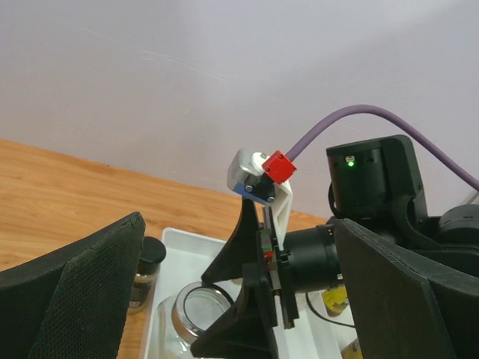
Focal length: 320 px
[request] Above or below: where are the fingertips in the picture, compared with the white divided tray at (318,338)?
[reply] Above.
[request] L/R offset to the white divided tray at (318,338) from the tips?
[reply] Right by 11.3 cm.
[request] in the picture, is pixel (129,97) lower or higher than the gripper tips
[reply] Higher.
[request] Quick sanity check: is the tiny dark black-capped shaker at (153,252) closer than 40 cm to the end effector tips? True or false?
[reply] True.
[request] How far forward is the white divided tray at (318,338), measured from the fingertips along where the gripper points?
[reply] 5.3 cm.
